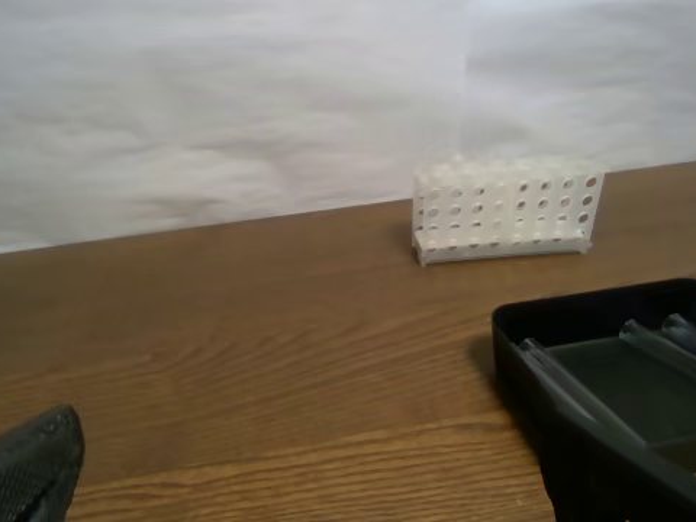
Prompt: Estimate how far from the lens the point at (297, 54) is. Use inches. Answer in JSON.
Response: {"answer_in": 21.5}

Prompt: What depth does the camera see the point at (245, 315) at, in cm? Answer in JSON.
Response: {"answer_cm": 43.8}

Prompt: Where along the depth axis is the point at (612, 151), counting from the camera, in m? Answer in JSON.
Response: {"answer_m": 0.711}

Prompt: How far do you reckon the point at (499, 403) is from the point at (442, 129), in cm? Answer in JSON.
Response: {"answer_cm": 40.5}

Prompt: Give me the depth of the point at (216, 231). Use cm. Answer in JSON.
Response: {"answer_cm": 60.6}

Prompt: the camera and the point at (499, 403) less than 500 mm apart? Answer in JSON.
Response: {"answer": true}

